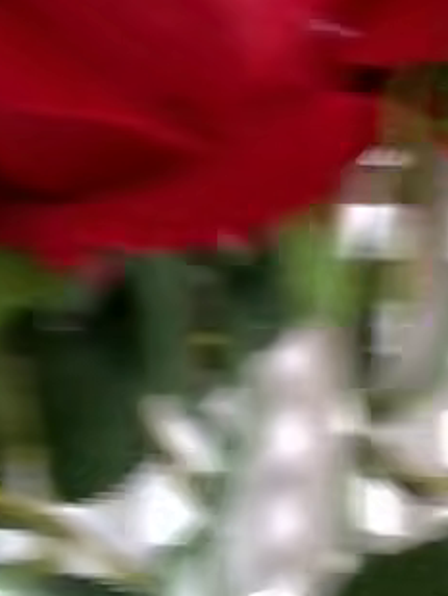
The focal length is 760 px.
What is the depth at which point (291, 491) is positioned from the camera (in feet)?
0.73

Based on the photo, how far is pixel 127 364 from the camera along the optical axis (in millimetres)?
166

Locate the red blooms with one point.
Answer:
[106, 2]

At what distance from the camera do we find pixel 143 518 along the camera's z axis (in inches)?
7.79

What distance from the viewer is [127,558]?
196 mm

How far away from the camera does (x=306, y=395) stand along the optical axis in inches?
8.75

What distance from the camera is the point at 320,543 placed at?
223 mm
